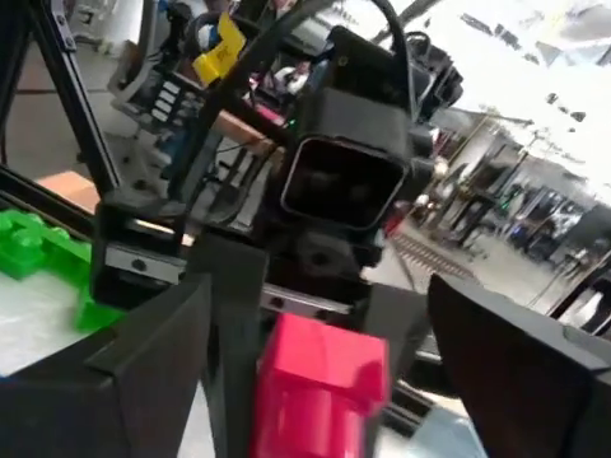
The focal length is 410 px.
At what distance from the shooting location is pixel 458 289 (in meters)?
0.095

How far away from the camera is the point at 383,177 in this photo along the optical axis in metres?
0.168

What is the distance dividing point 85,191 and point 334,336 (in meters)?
0.558

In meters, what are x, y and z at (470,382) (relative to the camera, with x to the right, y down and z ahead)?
(0.035, 0.033, 0.090)

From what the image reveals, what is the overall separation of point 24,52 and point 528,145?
4.477m

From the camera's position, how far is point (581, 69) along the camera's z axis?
12.708 feet

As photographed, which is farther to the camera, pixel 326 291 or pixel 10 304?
pixel 10 304

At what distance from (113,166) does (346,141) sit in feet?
1.088

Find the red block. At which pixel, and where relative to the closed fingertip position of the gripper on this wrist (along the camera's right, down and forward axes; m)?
[321,374], offset (0.000, 0.020, 0.000)

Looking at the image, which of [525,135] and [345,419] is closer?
[345,419]

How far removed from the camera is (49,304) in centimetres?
36.5

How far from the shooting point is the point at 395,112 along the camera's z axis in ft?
0.583

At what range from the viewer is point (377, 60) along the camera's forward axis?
0.684ft

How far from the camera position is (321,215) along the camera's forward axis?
18.7 cm

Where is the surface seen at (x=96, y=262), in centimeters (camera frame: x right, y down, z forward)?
(-9.1, 1.5, 17.3)

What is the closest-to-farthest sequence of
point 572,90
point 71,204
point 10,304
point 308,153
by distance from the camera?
point 308,153 → point 10,304 → point 71,204 → point 572,90

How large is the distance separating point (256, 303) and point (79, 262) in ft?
1.055

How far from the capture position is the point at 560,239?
403.8cm
